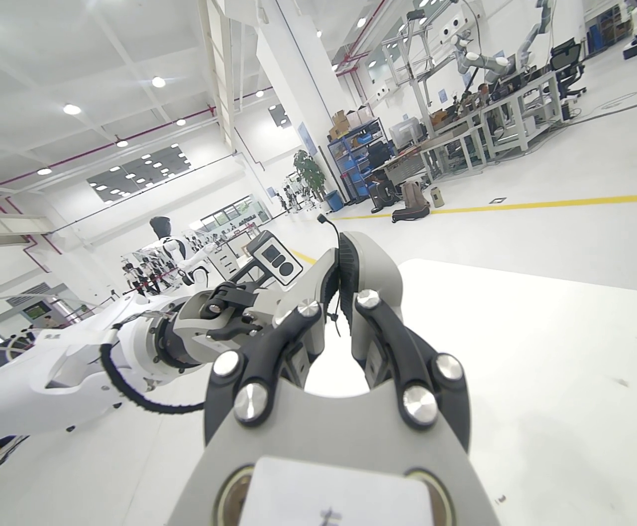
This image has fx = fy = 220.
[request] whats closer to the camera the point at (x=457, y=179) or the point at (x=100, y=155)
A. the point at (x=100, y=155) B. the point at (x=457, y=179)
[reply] B. the point at (x=457, y=179)
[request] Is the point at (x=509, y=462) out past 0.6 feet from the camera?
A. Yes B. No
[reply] A. Yes
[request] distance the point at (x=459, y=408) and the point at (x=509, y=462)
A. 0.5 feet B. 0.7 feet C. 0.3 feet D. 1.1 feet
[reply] D. 1.1 feet
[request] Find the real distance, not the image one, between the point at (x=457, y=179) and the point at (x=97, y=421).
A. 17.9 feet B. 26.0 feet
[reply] A. 17.9 feet
